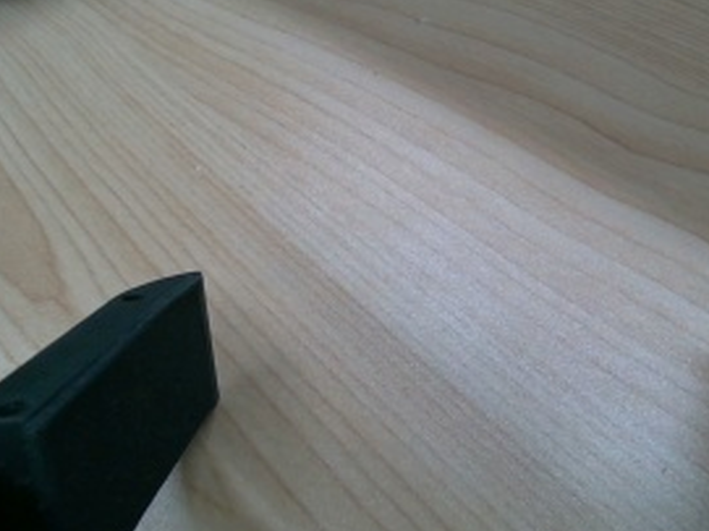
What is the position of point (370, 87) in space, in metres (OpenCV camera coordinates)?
(0.005, -0.054, 0.171)

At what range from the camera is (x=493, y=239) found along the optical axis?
0.14 metres

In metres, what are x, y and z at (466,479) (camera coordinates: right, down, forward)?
(0.021, 0.040, 0.104)

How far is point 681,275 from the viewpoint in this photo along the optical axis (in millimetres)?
124

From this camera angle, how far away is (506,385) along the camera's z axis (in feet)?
0.37

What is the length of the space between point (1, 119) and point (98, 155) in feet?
0.12

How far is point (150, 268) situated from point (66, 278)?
18 millimetres

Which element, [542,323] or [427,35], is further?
[427,35]

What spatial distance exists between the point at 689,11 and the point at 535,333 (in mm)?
146

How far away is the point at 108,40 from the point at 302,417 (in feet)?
0.48

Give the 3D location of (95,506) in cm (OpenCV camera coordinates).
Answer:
(-2.7, 2.6, 6.6)

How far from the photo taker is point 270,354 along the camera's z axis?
0.12m

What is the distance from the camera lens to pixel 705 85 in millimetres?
161

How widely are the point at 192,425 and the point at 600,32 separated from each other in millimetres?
172

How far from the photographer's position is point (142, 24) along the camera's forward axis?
0.652 ft

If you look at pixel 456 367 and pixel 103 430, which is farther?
pixel 456 367

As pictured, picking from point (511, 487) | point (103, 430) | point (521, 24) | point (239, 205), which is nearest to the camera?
point (103, 430)

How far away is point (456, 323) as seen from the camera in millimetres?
123

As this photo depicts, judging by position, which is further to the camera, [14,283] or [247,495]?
[14,283]

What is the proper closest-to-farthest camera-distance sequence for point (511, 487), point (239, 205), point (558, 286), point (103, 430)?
point (103, 430), point (511, 487), point (558, 286), point (239, 205)

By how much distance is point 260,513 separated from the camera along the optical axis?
105mm

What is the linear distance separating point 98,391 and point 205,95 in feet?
0.42

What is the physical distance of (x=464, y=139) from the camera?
15.5 centimetres
